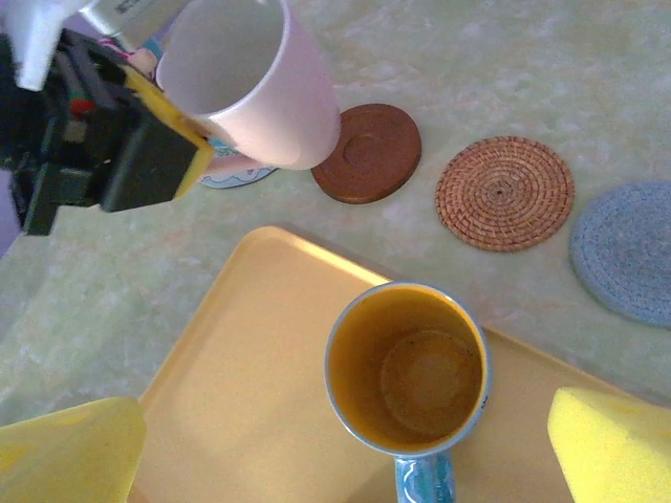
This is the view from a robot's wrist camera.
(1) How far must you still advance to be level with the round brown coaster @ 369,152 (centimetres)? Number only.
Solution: 33.0
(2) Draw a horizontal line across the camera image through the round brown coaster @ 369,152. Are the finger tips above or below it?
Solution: below
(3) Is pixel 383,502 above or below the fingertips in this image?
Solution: below
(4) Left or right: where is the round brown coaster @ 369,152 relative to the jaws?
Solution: right
